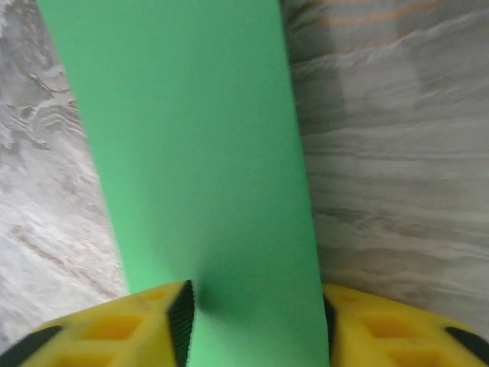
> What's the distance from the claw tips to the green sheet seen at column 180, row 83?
6.6 centimetres
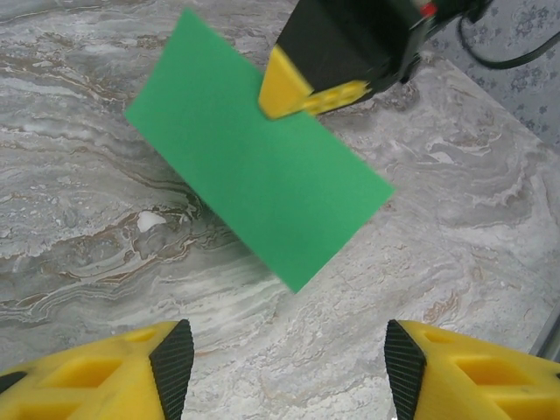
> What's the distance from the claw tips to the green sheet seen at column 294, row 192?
13.1 centimetres
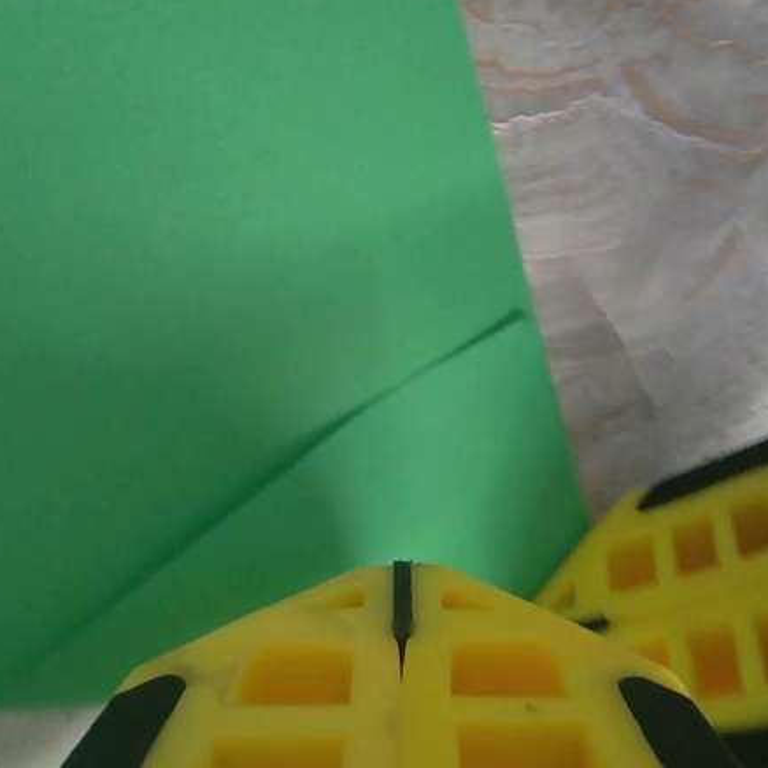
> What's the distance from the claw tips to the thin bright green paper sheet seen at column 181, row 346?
4.5 centimetres
